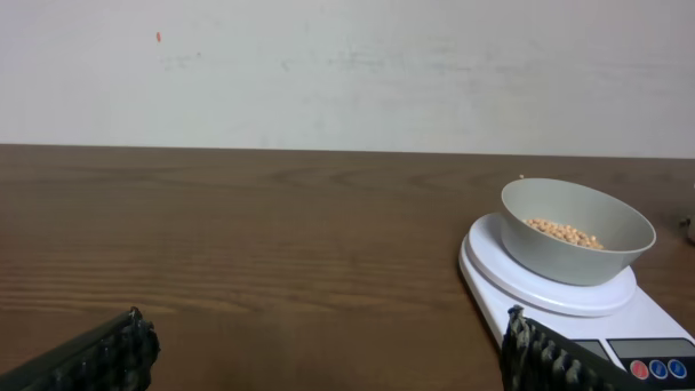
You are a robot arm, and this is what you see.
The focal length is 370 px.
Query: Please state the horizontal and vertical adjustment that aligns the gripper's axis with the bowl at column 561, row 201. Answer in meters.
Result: 0.227 m to the right and 0.084 m down
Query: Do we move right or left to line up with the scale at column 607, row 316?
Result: right
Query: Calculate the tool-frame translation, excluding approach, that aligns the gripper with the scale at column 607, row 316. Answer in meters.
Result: 0.223 m to the right and 0.138 m down
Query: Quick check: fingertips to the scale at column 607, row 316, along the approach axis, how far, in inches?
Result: 6.2 in
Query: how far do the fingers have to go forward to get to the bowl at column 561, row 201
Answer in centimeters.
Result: 25.9 cm
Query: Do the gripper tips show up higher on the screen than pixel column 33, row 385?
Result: yes
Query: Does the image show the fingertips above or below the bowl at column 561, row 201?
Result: below
